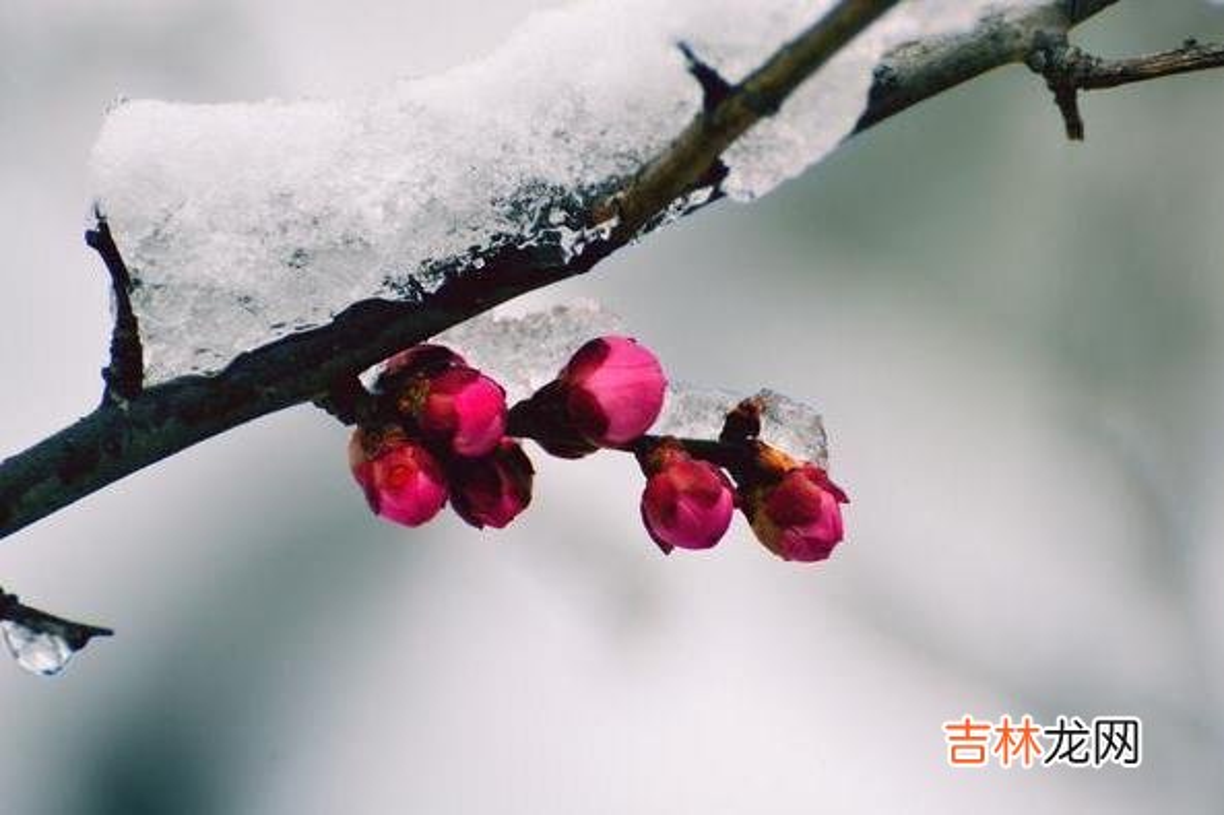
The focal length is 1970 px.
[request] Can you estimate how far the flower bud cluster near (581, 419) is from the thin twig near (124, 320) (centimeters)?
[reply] 3.7
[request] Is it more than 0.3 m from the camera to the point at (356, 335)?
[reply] no
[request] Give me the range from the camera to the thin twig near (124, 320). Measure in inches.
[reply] 5.7
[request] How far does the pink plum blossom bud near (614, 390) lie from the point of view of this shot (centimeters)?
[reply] 15.7
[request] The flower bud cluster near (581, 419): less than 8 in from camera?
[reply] yes
